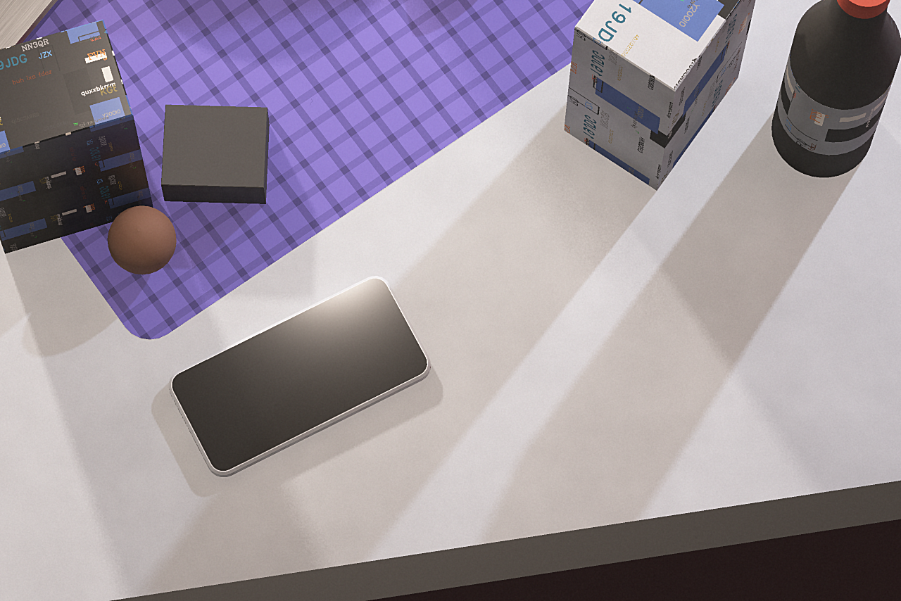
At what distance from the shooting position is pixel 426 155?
2.165 m

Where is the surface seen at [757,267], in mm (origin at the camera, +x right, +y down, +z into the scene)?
(180, -20, 2146)

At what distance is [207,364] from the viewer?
211.7 centimetres

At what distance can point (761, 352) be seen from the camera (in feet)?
6.988

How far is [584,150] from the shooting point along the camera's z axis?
7.108 feet

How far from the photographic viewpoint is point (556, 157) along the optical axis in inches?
85.24

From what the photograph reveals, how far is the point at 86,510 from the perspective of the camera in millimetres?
2099

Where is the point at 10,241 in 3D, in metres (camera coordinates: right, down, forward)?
(-0.255, -0.034, 2.127)

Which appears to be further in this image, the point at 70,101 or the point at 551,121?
the point at 551,121

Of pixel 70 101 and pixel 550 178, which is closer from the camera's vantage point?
pixel 70 101

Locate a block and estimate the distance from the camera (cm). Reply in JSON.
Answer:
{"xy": [215, 154], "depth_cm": 213.3}

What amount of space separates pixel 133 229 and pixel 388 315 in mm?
155

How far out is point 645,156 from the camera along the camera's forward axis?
2.120 metres

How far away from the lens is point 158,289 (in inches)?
84.20

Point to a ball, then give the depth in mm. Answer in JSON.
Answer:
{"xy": [141, 240], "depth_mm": 2107}

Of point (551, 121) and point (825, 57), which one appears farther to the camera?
point (551, 121)

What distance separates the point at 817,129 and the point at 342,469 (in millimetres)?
334

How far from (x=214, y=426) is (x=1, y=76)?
0.245 meters

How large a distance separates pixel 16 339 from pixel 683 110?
1.342 feet
